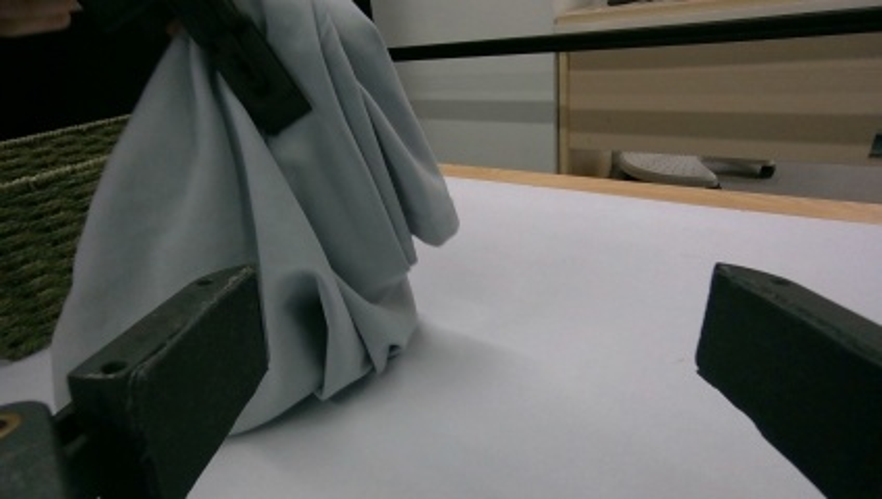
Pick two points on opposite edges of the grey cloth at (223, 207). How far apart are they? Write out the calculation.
Actual size ≈ 14.7 cm
Edge pixels: (104, 176), (415, 259)
Size in the image = √((415 − 104)² + (259 − 176)²) = 322 px
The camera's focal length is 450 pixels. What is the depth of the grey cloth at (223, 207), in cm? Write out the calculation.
Depth = focal length × actual size ÷ size in the image = 450 × 14.7 ÷ 322 = 20.5 cm
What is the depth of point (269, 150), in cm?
20.7
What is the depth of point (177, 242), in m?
0.204
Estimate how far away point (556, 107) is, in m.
1.512
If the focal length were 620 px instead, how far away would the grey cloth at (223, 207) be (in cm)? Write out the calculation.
Depth = focal length × actual size ÷ size in the image = 620 × 14.7 ÷ 322 = 28.3 cm
